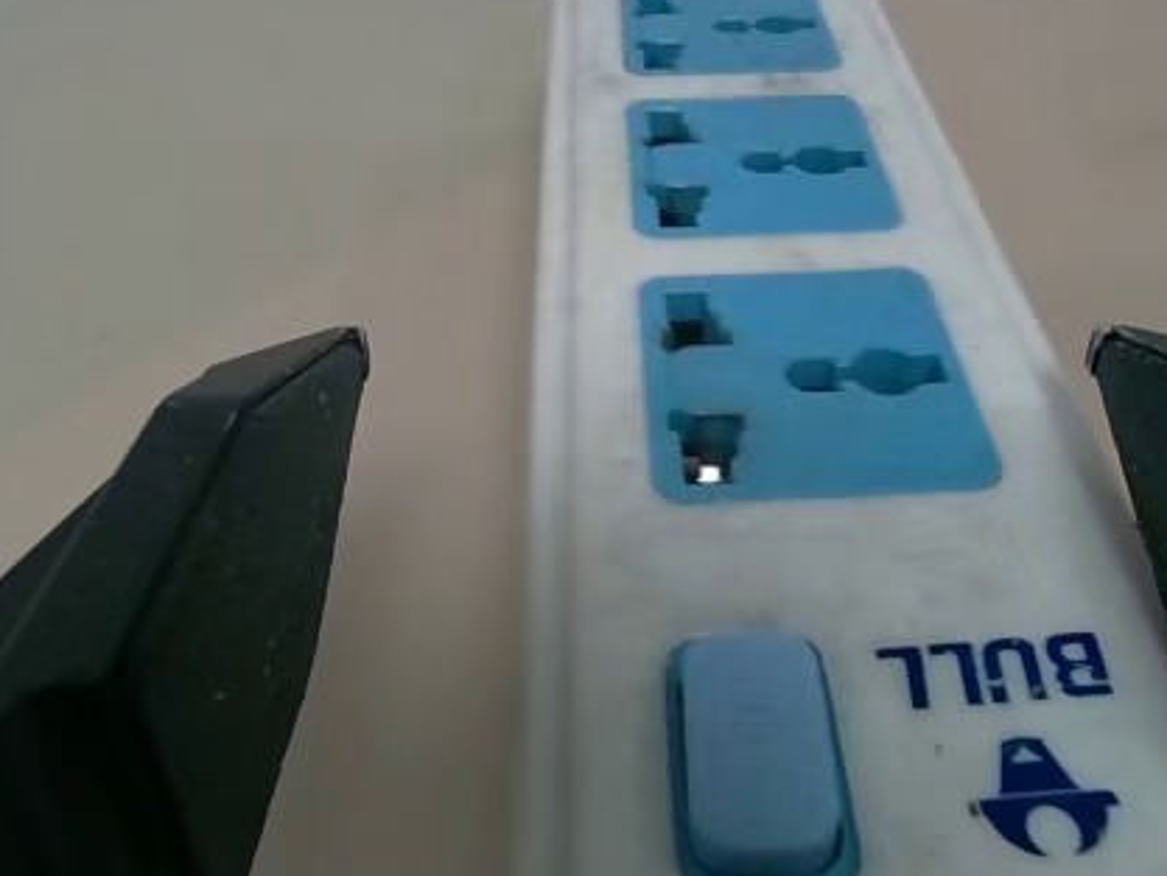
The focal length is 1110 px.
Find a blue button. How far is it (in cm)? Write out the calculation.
Pixel: (762, 793)
Opposite edges: (676, 763), (838, 751)
Apparent size = √((838 - 676)² + (763 - 751)²) = 162 px
Real size ≈ 1.2 cm
Depth = focal length · real size / apparent size = 1110 · 1.2 / 162 = 8.2 cm
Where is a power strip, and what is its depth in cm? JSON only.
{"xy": [854, 678], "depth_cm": 8.6}
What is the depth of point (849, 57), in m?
0.165
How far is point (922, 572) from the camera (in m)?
0.093
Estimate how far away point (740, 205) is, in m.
0.137
